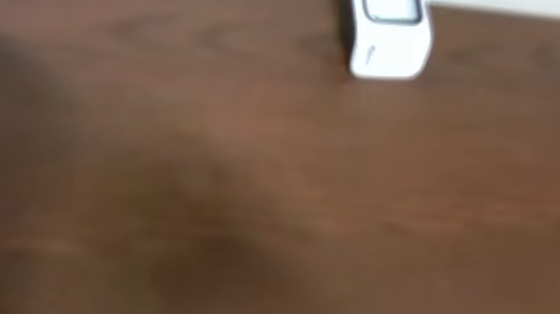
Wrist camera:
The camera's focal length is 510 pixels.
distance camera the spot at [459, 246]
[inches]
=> ~18.4 inches
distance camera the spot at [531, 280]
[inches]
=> ~18.0 inches
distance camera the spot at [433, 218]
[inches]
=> ~19.0 inches
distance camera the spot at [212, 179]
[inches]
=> ~18.7 inches
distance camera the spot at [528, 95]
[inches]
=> ~24.1 inches
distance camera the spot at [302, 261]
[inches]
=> ~17.3 inches
